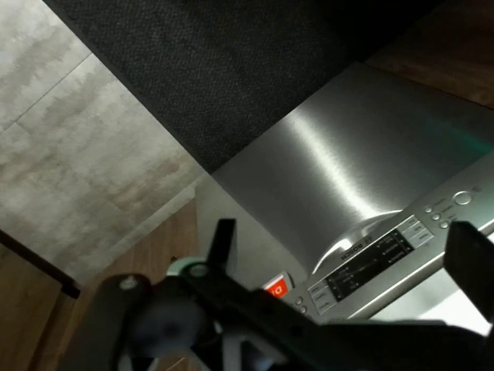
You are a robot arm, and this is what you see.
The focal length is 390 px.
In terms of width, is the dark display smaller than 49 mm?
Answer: yep
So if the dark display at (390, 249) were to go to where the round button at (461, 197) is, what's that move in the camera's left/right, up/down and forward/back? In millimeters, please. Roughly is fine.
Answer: right: 89 mm, up: 68 mm and back: 10 mm
